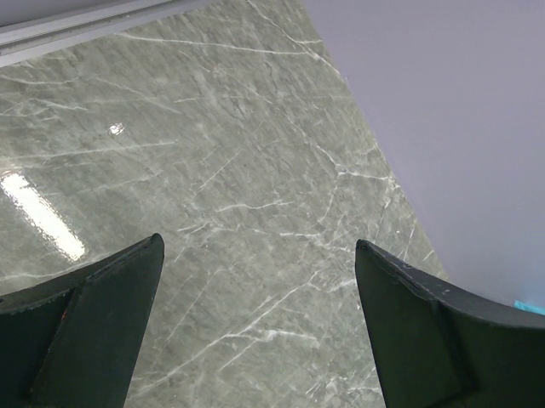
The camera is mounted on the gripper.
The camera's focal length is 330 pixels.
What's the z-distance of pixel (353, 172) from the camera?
60.2 centimetres.
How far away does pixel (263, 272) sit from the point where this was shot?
43.2 centimetres.
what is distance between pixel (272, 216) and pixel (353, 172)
21.9 centimetres.
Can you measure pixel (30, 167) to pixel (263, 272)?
27.4 centimetres.
